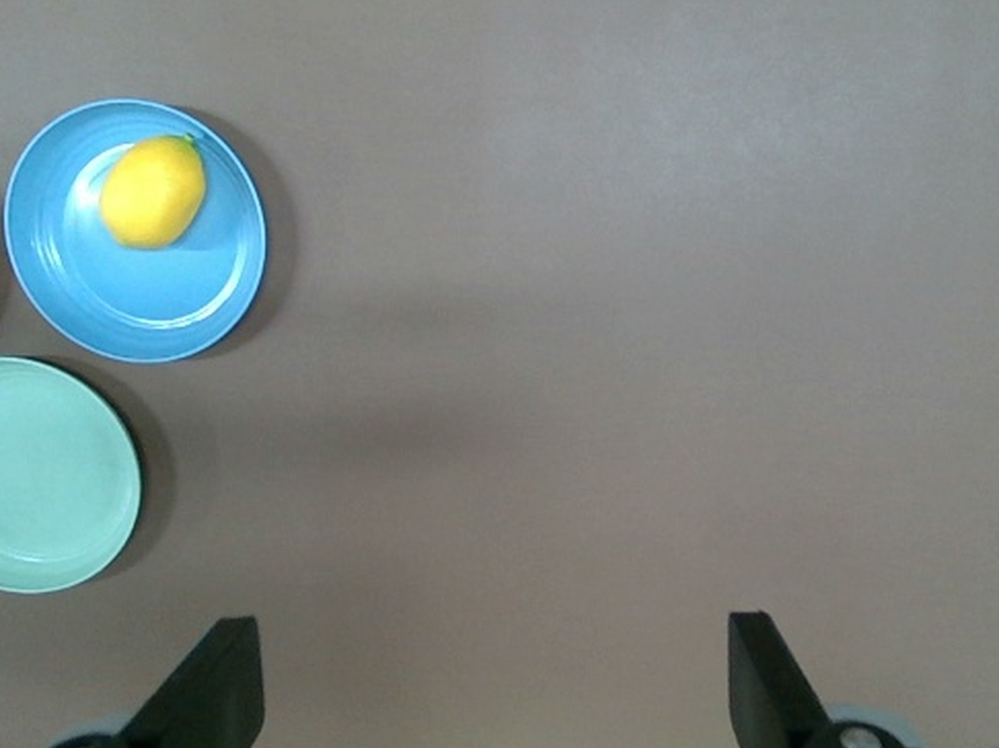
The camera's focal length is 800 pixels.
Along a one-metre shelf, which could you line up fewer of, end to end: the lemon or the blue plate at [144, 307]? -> the blue plate
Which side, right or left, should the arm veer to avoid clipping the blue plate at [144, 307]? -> right
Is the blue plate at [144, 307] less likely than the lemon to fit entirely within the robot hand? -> yes
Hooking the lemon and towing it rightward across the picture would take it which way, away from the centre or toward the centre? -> toward the centre
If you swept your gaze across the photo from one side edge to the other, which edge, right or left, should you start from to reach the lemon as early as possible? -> left
